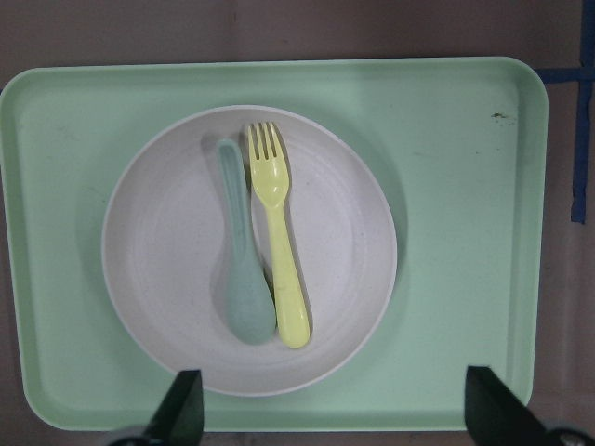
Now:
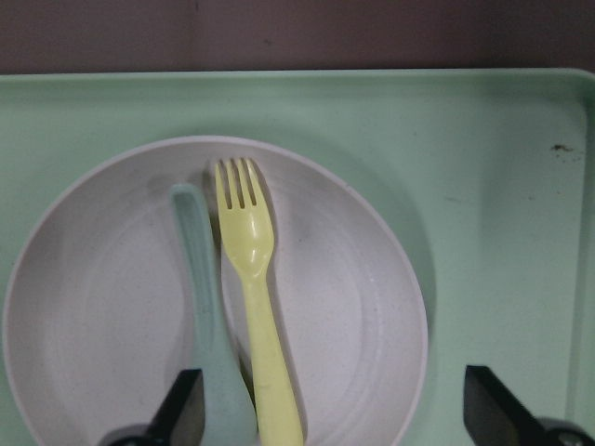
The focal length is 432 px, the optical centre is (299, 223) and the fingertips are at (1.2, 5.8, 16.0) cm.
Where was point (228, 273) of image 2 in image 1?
[256, 206]
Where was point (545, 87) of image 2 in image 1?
[487, 71]
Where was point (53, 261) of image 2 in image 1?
[134, 199]
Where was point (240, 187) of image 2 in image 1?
[265, 143]
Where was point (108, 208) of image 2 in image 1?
[173, 159]
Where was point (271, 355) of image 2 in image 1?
[287, 265]
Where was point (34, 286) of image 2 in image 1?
[122, 216]
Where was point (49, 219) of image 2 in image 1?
[133, 167]
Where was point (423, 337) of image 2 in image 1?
[394, 254]
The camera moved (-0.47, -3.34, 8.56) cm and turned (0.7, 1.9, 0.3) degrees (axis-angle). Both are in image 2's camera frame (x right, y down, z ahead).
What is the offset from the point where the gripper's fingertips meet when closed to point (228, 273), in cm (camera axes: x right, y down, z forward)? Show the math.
In image 1: (256, 206)
Lens distortion: small
With the camera's turn undone = (256, 206) rotated by (-0.7, -1.9, -0.3) degrees = (241, 211)
Parallax in y = 211 − 273 = -62 px
Pixels from centre = 211 − 223 = -12 px
Depth = (focal length × move down − pixels from centre × move ahead) / parallax = (432 × (-3.34) − (-12) × 8.56) / (-62) = (-1442.88 − (-102.72)) / (-62) = -1340.16 / (-62) = 21.6 cm
Right of the camera = (x − centre x) × depth / focal length = (228 − 299) × 21.6 / 432 = -3.6 cm
Down from the camera = (y − centre y) × depth / focal length = (273 − 223) × 21.6 / 432 = 2.5 cm
From the fingertips = (right, down, depth) − fingertips = (-3.6, 2.5, 21.6) − (1.2, 5.8, 16.0) = (-4.8, -3.3, 5.6) cm
Between the fingers? no
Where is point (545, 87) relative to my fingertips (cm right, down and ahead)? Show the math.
In image 1: (487, 71)
Lens distortion: small
With the camera's turn undone = (487, 71) rotated by (-0.7, -1.9, -0.3) degrees = (469, 78)
Parallax in x = 469 − 545 = -76 px
Pixels from centre = 469 − 299 = 170 px
Depth = (focal length × move right − pixels from centre × move ahead) / parallax = (432 × (-0.47) − 170 × 8.56) / (-76) = (-203.04 − 1455.2) / (-76) = -1658.24 / (-76) = 21.8 cm
Right of the camera = (x − centre x) × depth / focal length = (545 − 299) × 21.8 / 432 = 12.4 cm
Down from the camera = (y − centre y) × depth / focal length = (87 − 223) × 21.8 / 432 = -6.9 cm
From the fingertips = (right, down, depth) − fingertips = (12.4, -6.9, 21.8) − (1.2, 5.8, 16.0) = (11.2, -12.7, 5.8) cm
Between the fingers? no
